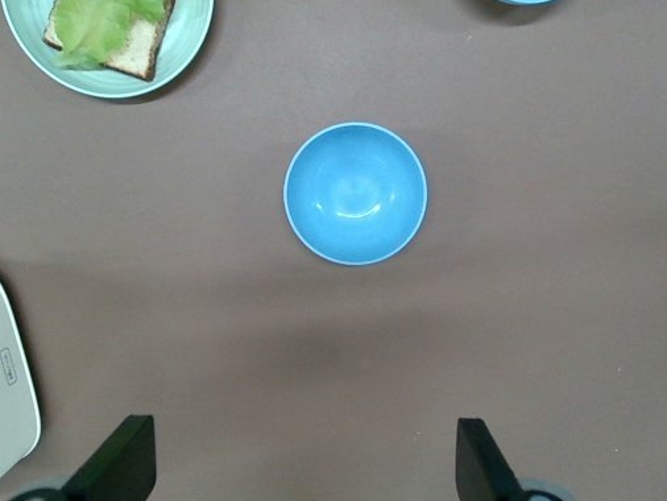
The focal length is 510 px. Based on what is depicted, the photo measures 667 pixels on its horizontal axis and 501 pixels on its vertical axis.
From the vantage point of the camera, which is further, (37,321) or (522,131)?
(37,321)

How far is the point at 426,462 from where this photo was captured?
0.590 metres

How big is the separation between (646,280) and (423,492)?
346 millimetres

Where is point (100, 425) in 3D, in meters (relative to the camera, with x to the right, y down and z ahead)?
(-0.262, 0.197, 0.582)

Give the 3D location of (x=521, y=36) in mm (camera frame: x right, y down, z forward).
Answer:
(186, -212, 495)

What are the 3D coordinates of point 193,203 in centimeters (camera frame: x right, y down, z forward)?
(-14.5, -4.9, 53.0)

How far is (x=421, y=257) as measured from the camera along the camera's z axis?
1.775 feet

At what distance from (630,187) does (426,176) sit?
21.5 centimetres

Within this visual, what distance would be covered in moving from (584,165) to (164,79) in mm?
431

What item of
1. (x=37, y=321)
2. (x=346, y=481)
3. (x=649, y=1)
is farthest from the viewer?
(x=346, y=481)

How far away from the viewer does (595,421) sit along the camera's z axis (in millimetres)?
579

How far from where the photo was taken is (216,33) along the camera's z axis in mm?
496

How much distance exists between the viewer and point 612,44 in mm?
496

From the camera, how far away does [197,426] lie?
582 mm

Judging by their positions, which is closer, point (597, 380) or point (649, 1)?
point (649, 1)

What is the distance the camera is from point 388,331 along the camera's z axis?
1.830ft

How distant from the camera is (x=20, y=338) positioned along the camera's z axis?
21.94 inches

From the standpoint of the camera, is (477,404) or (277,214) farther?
(477,404)

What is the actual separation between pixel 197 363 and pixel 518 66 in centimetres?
45.9

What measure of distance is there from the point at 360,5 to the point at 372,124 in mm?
117

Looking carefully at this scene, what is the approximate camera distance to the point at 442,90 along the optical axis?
1.661ft

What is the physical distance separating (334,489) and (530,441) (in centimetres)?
23.3

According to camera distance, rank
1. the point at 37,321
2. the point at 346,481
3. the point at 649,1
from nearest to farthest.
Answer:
the point at 649,1, the point at 37,321, the point at 346,481
